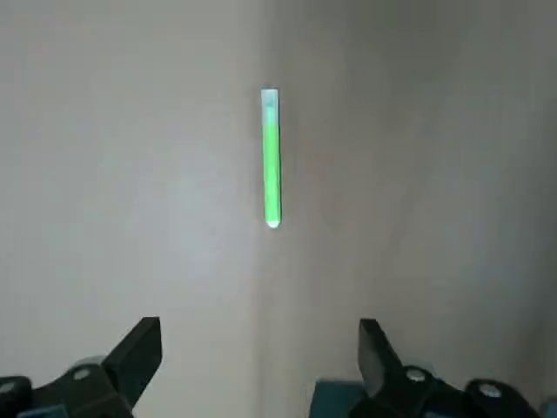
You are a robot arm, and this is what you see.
Along the gripper's pointing direction, the green pen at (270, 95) lies ahead of the fingertips by 17.9 centimetres.
